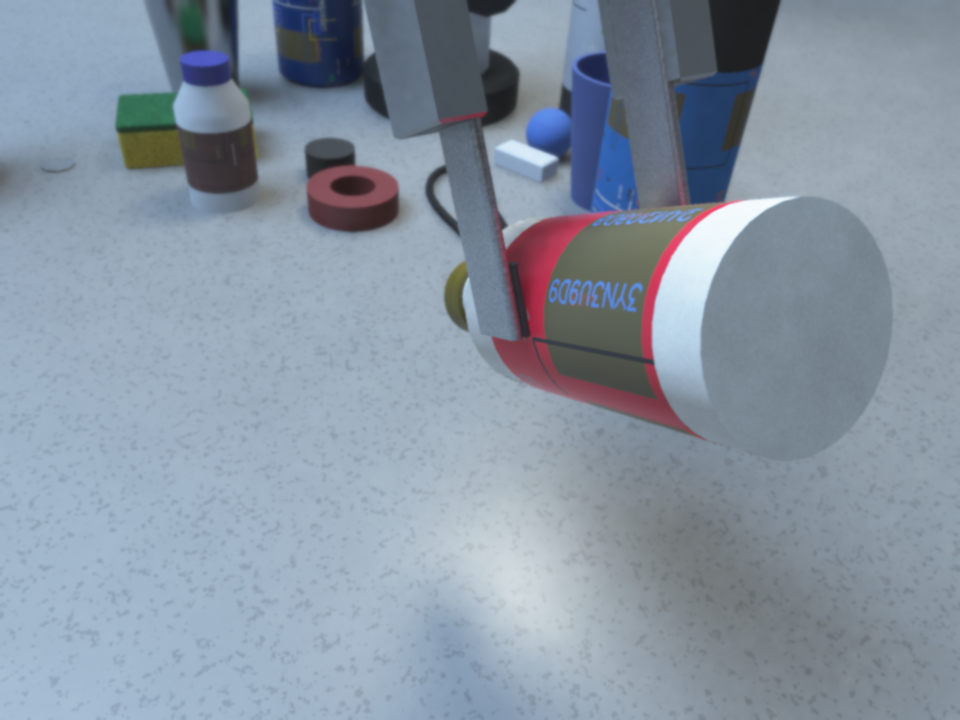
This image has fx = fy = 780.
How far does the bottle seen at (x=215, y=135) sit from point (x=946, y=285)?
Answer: 19.7 inches.
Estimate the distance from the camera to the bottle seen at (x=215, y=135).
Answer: 20.2 inches.
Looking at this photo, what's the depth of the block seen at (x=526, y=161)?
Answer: 24.1 inches.
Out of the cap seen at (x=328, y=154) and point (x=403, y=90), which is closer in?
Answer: Point (x=403, y=90).
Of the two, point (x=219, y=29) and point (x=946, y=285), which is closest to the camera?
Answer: Point (x=946, y=285).
